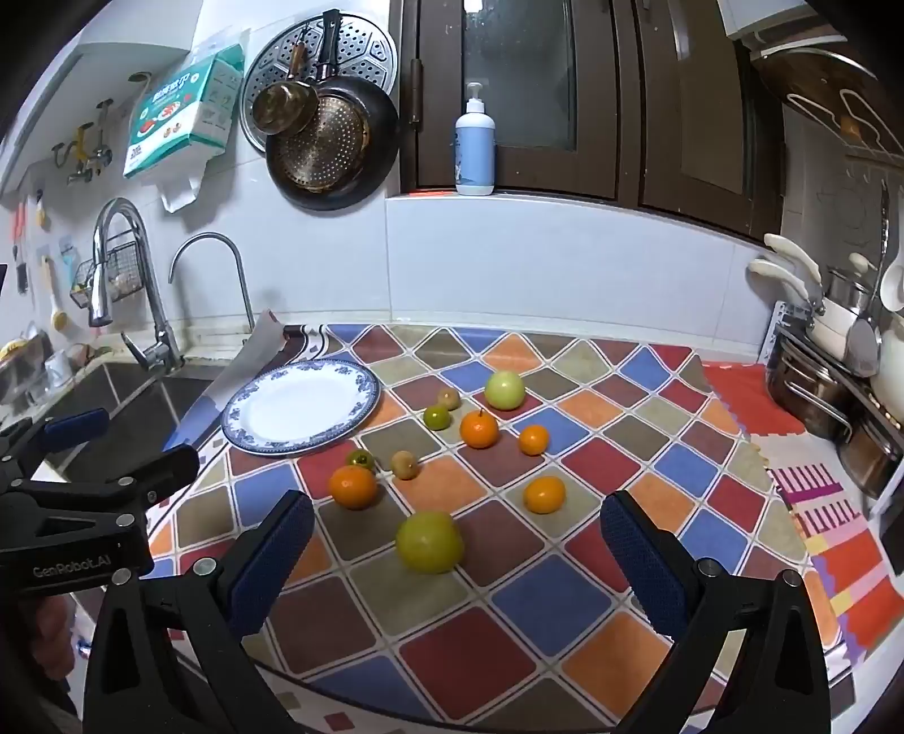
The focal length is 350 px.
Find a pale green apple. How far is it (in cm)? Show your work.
Location: (504, 390)
Opposite edges: (484, 391), (525, 391)
Size in the image = 525 - 484 = 41 px
Actual size ~ 5.0 cm
Distance from the camera = focal length * actual size / size in the image = 350 * 5.0 / 41 = 42.7 cm
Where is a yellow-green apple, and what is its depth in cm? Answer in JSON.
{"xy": [430, 541], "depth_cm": 22.8}
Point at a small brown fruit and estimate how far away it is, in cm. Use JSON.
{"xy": [404, 464], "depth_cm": 32.3}
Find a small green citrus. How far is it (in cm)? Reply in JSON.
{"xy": [360, 459], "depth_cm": 32.3}
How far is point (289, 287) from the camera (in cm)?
56.3
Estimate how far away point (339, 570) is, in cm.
24.0
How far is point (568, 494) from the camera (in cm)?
31.3
